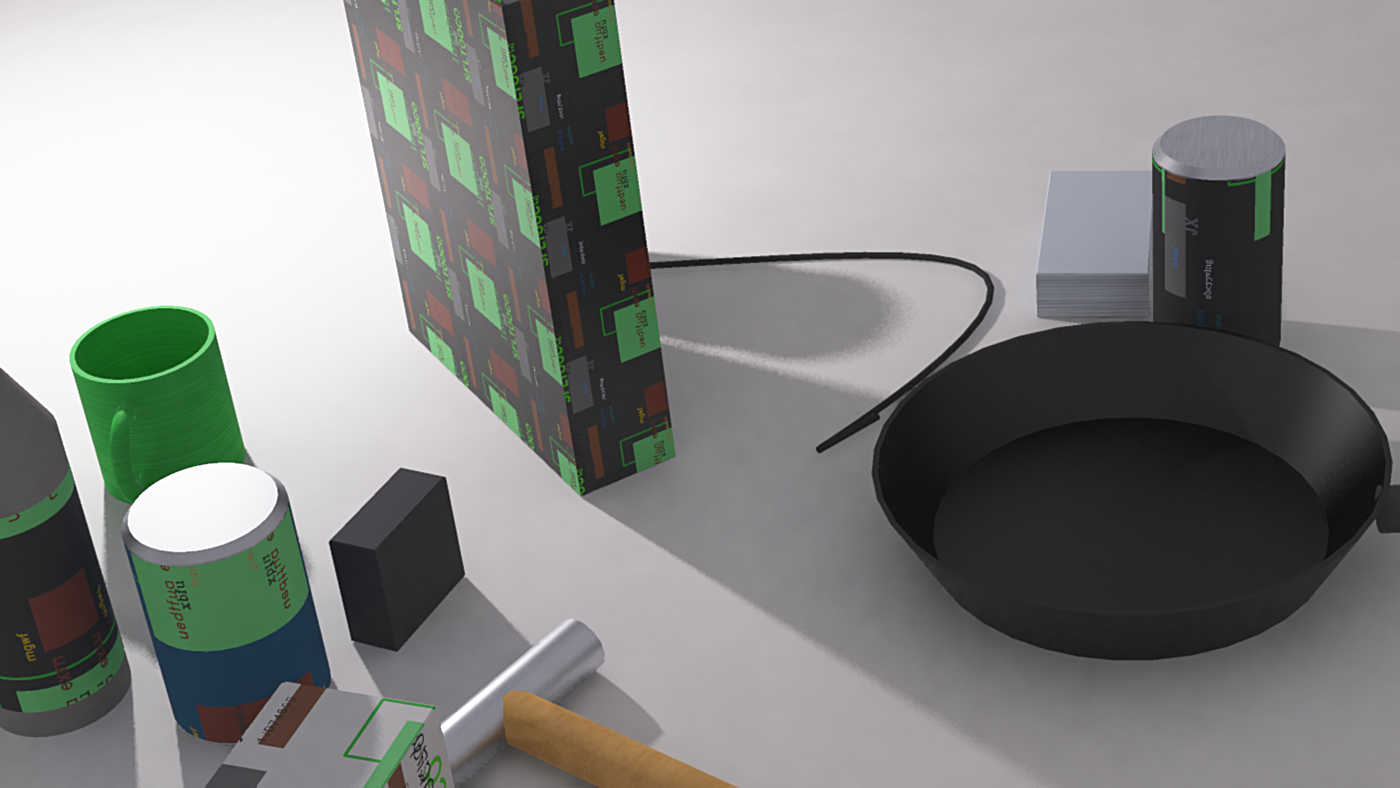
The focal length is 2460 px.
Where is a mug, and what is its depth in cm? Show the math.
Location: (159, 406)
Endpoints: (86, 420), (227, 379)
Apparent size = √((227 − 86)² + (420 − 379)²) = 147 px
Actual size ≈ 7.4 cm
Depth = focal length × actual size ÷ apparent size = 2460 × 7.4 ÷ 147 = 123.8 cm
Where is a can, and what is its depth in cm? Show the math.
Location: (1219, 225)
Endpoints: (1214, 327), (1219, 115)
Apparent size = √((1219 − 1214)² + (327 − 115)²) = 212 px
Actual size ≈ 10.8 cm
Depth = focal length × actual size ÷ apparent size = 2460 × 10.8 ÷ 212 = 125.3 cm
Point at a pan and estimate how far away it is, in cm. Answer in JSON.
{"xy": [1133, 485], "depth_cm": 120.3}
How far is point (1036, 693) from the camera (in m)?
1.088
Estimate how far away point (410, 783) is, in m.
1.005
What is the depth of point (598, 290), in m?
1.201
